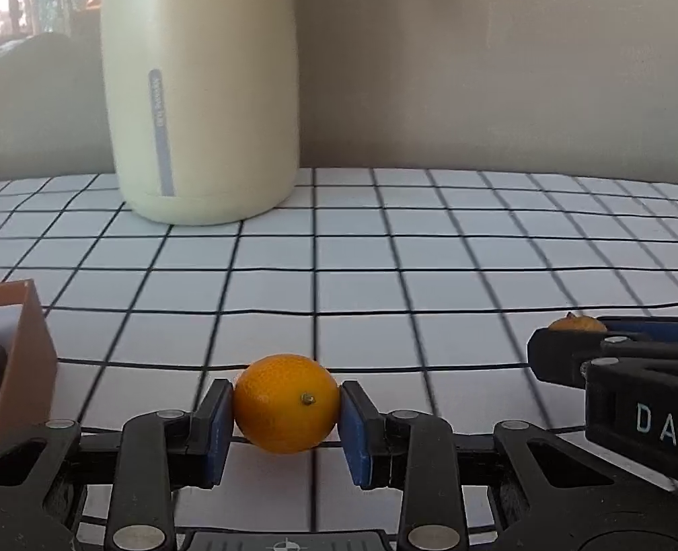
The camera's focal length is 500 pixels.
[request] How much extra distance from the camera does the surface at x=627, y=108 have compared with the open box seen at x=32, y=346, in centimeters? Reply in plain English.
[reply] The surface at x=627, y=108 is 25.7 centimeters farther back.
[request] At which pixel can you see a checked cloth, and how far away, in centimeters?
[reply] x=422, y=251, 30.3 centimeters
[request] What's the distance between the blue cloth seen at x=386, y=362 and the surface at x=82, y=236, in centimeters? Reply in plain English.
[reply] I'd need a view that shows the blue cloth, and this one doesn't.
